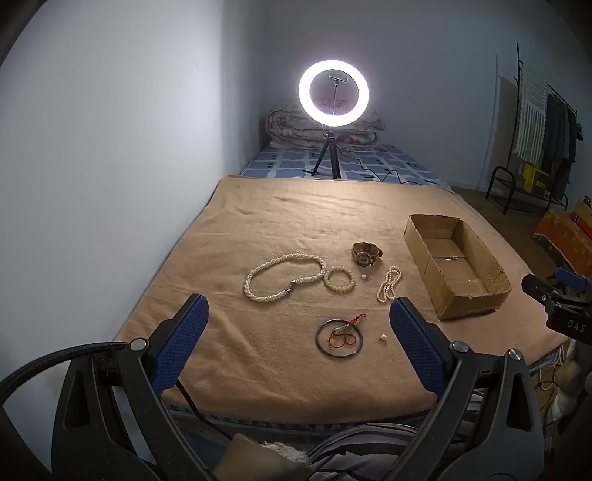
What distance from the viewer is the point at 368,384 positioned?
9.40 inches

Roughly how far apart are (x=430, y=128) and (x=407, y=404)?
6.910ft

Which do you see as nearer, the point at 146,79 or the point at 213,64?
the point at 146,79

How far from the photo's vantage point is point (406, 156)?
54.44 inches

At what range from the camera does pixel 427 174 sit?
106.3 cm

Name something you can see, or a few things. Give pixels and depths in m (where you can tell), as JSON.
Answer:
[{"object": "shorter pearl strand", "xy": [389, 284]}, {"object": "wristwatch", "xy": [365, 254], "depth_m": 0.431}, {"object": "red cord pendant", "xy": [346, 329]}, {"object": "single small pearl stud", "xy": [363, 276], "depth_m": 0.407}, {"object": "tan blanket", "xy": [281, 229], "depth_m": 0.545}, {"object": "lit ring light", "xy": [334, 91]}]

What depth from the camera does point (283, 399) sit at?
0.226 metres

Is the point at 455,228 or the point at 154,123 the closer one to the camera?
the point at 154,123

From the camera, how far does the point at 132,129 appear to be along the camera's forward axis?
0.993ft

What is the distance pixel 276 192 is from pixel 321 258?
1.152ft

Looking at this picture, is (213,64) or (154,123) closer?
(154,123)

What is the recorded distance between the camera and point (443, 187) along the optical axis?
867 millimetres

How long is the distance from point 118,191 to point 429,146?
220.0 cm

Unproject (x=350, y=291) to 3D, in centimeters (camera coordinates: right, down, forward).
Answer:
(9.4, 10.3, 38.5)

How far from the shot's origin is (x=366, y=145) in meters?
1.335

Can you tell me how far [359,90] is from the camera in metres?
0.698

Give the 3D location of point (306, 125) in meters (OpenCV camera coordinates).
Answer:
(0.063, -0.647, 1.269)

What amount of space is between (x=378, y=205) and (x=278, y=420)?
628 millimetres
